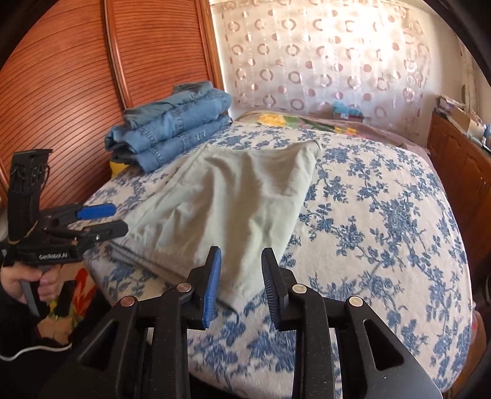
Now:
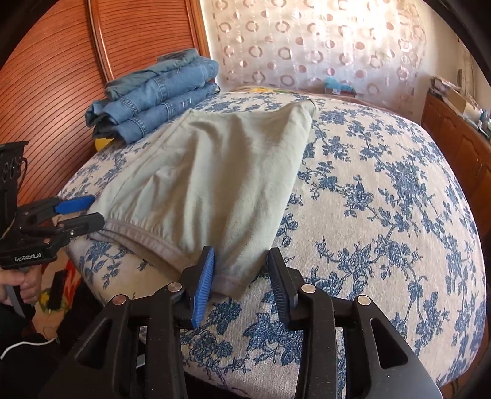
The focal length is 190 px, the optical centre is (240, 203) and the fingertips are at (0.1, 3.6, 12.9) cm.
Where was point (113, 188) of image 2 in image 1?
[135, 215]
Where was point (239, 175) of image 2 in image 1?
[249, 215]
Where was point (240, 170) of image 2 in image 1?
[250, 211]
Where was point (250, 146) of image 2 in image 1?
[260, 190]
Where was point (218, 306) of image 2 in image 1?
[227, 324]
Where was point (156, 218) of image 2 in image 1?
[177, 249]
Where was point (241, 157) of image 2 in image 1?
[251, 198]
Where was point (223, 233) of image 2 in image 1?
[234, 269]
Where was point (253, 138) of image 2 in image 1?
[263, 181]
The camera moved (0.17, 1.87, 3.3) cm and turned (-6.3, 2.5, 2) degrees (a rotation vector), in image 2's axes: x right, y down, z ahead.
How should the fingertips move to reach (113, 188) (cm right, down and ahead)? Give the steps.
Match in image 1: (135, 215)
Lens distortion: too large to triangulate
Depth by eye: about 17.9 cm
Right of the camera: about -14.4 cm
Down from the camera: about -1.7 cm
Offset = (right, down, depth) - fingertips = (-14.4, -1.7, 17.9) - (0.1, 3.6, 12.9) = (-14.5, -5.3, 5.0) cm
Would closing now pinch that exact spot? no
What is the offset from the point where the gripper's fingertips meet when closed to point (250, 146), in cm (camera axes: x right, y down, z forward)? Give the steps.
Match in image 1: (260, 190)
Lens distortion: too large to triangulate
Depth by eye: about 18.3 cm
Right of the camera = (x - centre x) * depth / focal length = (250 - 240) * 18.3 / 190 = 1.0 cm
Down from the camera = (y - centre y) * depth / focal length = (146 - 203) * 18.3 / 190 = -5.5 cm
Offset = (right, down, depth) - fingertips = (1.0, -5.5, 18.3) - (0.1, 3.6, 12.9) = (0.9, -9.1, 5.4) cm
Would closing now pinch that exact spot? no
